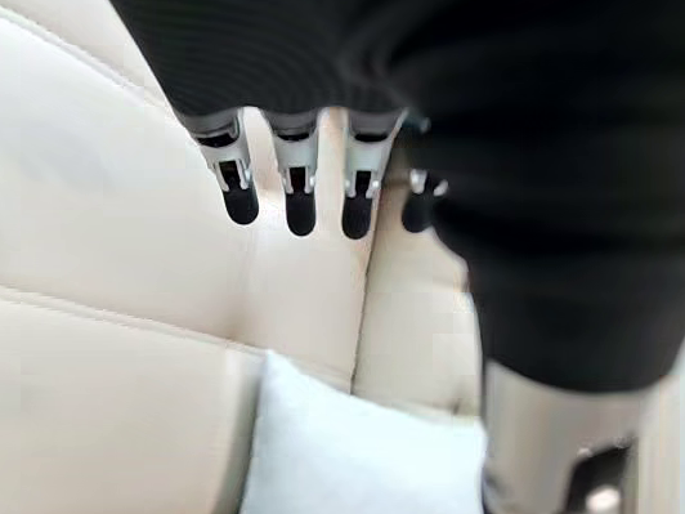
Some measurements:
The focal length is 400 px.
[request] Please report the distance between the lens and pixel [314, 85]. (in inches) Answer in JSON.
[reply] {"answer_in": 3.2}
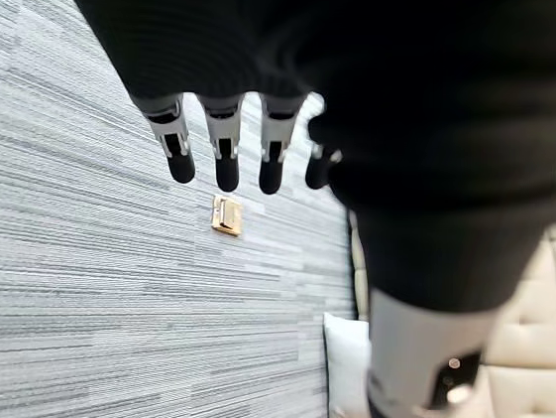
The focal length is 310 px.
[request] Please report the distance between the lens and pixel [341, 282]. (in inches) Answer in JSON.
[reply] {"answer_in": 56.5}
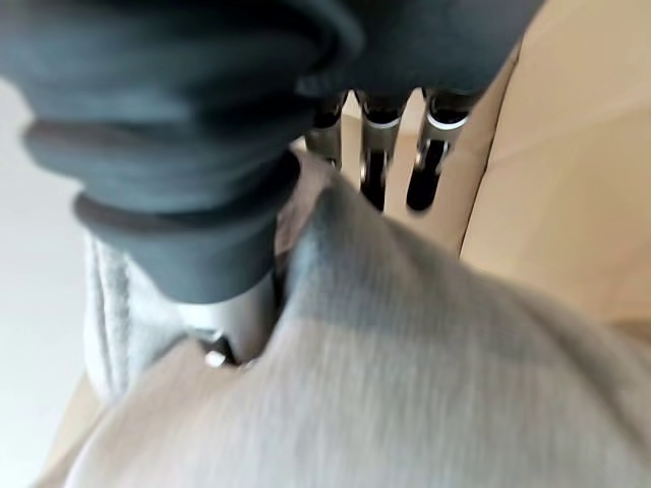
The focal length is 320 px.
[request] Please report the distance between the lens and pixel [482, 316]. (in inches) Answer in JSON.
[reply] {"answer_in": 3.7}
